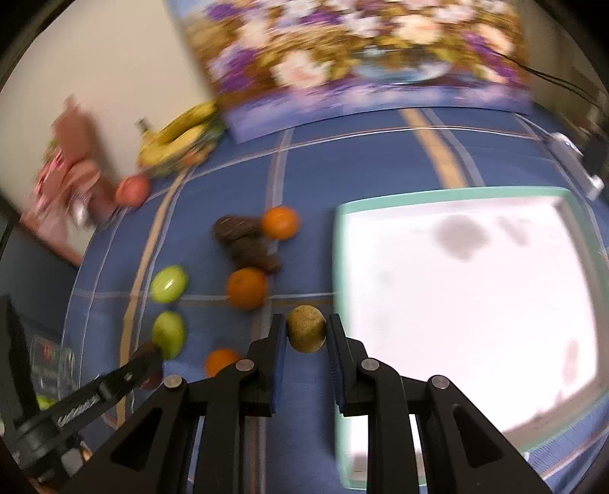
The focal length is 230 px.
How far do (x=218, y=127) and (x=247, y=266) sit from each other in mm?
340

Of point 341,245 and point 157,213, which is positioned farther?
point 157,213

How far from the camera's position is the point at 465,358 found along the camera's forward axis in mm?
134

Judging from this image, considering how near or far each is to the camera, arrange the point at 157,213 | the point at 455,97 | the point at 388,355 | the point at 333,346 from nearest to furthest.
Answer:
the point at 333,346
the point at 388,355
the point at 455,97
the point at 157,213

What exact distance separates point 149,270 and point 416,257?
34.6 centimetres

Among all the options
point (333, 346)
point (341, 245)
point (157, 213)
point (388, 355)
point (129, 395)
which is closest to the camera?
point (333, 346)

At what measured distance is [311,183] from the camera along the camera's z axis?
0.262 metres

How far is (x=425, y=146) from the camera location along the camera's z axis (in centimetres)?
23.4

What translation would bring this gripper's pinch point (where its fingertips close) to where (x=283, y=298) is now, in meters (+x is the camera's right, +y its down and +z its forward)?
(-0.019, -0.002, 0.081)

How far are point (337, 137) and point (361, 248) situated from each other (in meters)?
0.186

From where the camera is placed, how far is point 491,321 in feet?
0.451

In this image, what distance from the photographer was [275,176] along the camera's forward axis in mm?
289

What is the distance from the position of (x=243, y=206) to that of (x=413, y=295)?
0.221 metres

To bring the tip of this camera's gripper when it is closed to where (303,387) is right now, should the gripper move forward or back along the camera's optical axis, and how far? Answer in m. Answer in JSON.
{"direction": "forward", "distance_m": 0.038}

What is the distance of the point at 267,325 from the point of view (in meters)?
0.203

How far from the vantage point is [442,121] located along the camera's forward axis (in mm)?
251

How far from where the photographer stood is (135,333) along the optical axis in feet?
0.823

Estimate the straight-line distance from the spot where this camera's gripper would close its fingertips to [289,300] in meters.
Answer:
0.079

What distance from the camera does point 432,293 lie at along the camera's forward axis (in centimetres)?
16.7

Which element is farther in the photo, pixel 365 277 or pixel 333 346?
pixel 365 277

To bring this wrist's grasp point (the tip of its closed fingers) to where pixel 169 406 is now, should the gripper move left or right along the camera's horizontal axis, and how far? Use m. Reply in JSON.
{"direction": "left", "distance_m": 0.043}

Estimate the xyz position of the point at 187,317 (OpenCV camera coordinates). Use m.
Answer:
(-0.131, 0.064, 0.235)

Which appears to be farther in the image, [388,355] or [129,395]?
[129,395]

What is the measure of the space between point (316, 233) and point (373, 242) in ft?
0.188

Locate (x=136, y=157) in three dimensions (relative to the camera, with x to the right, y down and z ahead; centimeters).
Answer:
(-43.4, -26.8, 44.6)

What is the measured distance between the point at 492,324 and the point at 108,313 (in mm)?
517

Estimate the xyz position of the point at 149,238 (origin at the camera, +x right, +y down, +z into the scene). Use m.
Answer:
(-0.265, -0.040, 0.337)
